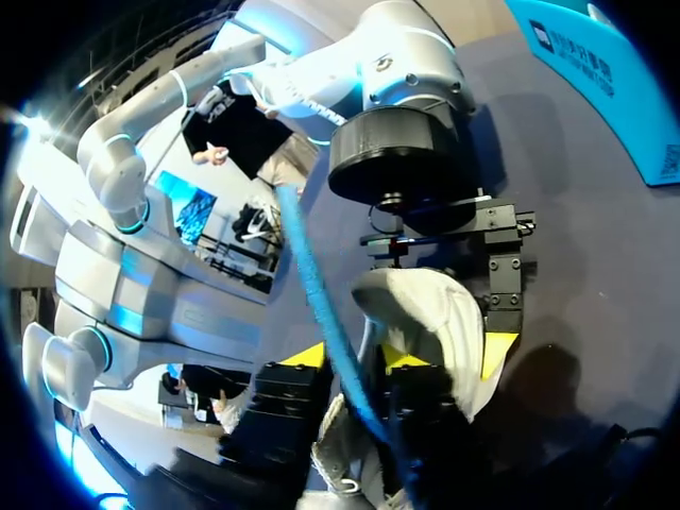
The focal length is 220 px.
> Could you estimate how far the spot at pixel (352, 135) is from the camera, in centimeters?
8.9 cm
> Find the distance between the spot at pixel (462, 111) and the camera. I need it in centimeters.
13.4 cm
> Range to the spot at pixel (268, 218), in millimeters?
2143 mm
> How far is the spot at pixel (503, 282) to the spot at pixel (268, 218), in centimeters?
230.0 cm
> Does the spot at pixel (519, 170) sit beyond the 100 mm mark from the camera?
yes
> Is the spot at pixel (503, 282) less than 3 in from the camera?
no
